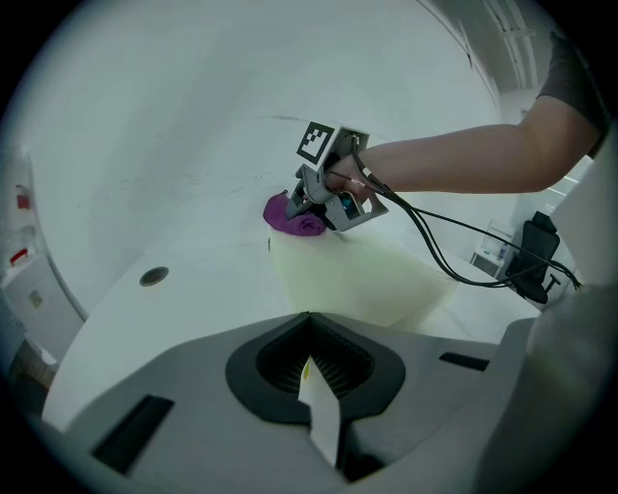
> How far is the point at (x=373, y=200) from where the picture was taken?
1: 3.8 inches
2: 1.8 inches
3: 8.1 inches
3: 8.1 inches
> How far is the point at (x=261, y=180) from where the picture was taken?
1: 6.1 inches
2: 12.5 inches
2: 12.5 inches
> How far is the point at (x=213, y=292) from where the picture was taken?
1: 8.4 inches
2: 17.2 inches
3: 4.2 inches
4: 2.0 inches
1: 8.4 inches
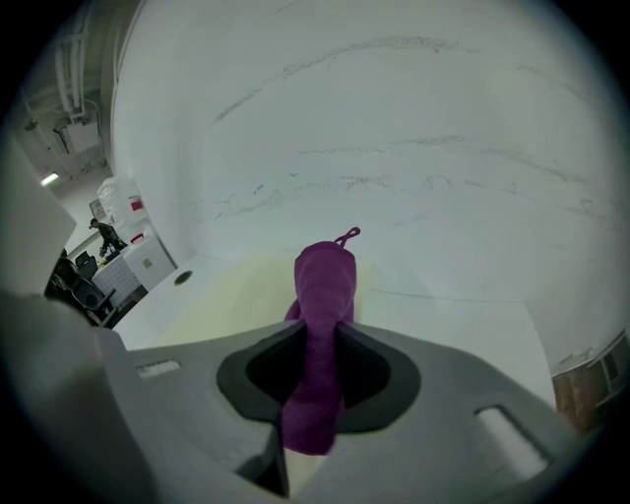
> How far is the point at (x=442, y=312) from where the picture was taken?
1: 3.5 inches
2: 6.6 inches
2: 6.6 inches
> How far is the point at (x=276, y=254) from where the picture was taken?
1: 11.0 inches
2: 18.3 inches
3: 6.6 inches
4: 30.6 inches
1: 11.0 inches
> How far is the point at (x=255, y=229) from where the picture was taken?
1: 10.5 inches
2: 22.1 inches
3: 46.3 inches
1: 10.5 inches
